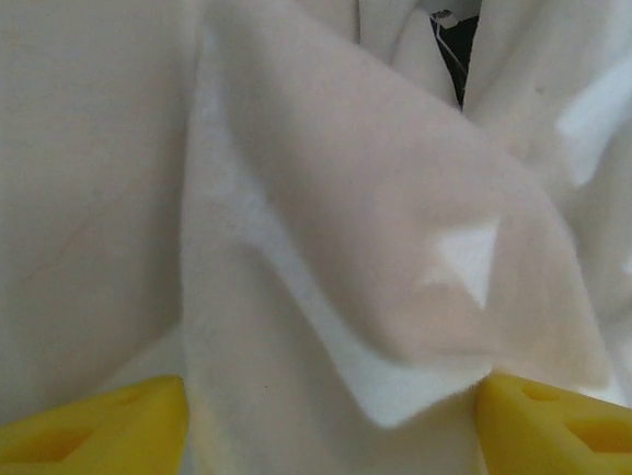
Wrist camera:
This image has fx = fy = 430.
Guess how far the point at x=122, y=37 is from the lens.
97 mm
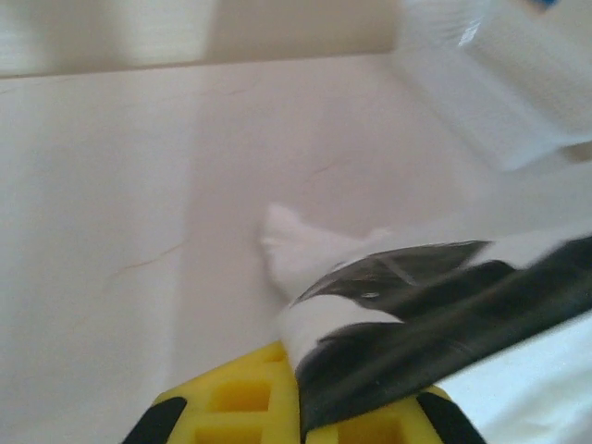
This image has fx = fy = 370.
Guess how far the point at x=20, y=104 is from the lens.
406 mm
